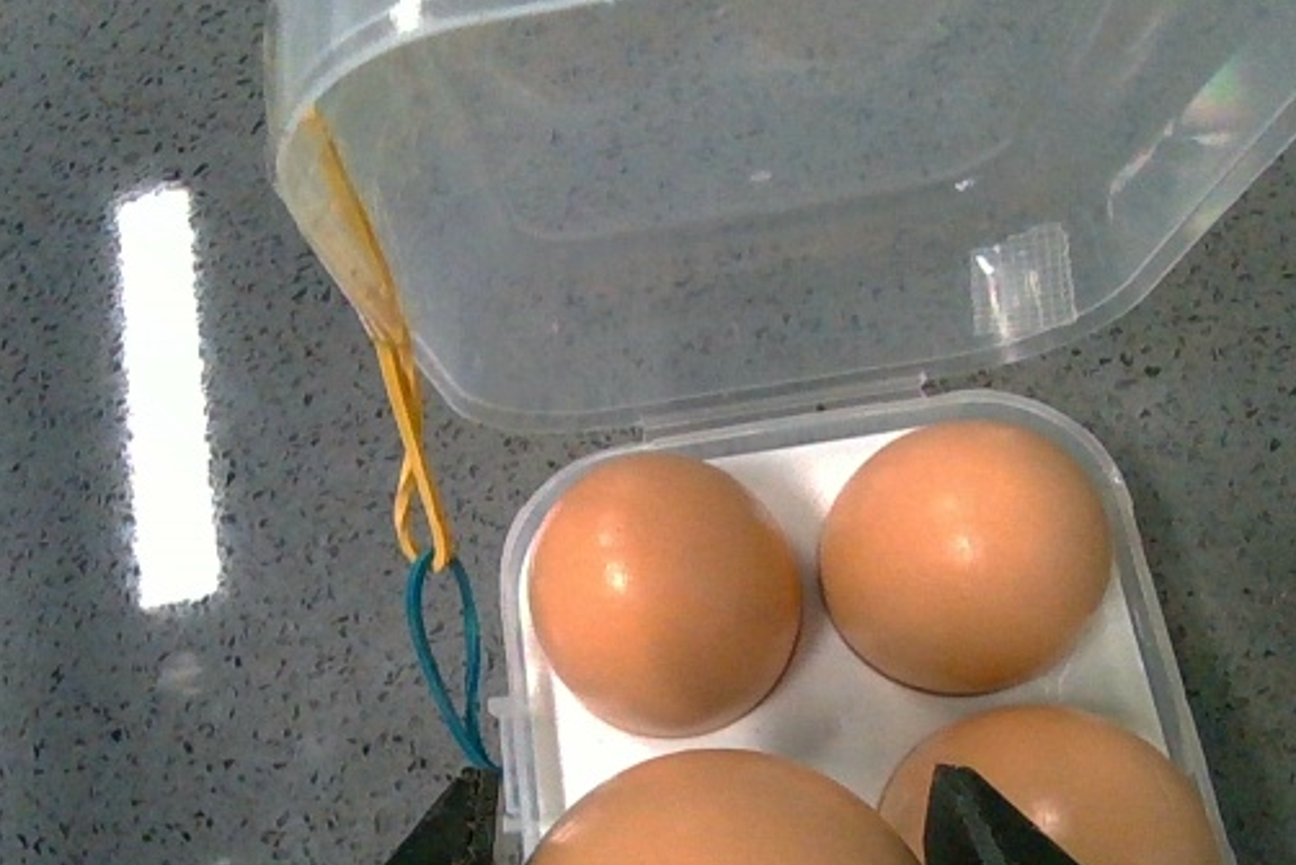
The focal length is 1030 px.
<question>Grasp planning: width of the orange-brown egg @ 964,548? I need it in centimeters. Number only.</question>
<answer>4.0</answer>
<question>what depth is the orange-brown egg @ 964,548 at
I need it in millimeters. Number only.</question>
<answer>139</answer>
